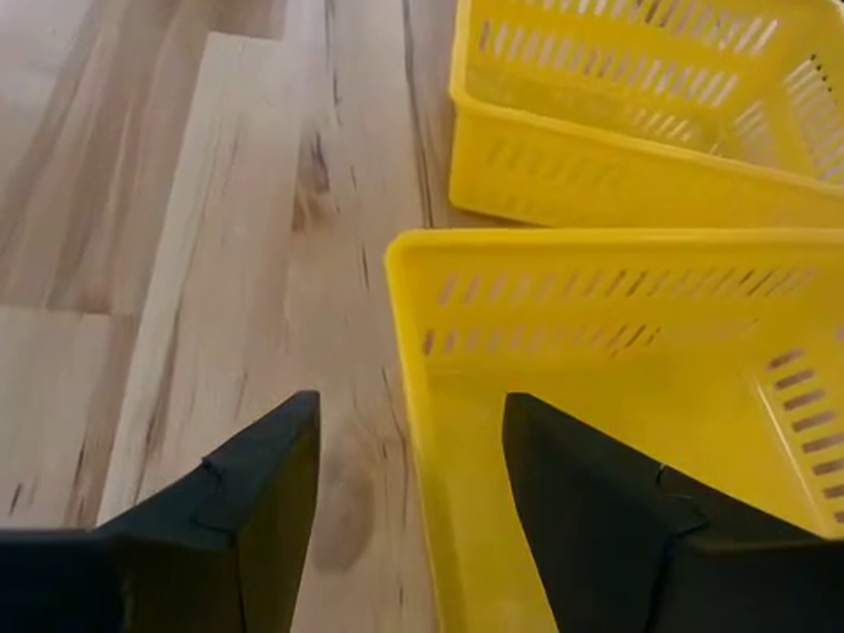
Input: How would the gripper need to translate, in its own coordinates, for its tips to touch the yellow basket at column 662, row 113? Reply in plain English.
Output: 12.8 centimeters to the right, 5.7 centimeters up and 19.2 centimeters forward.
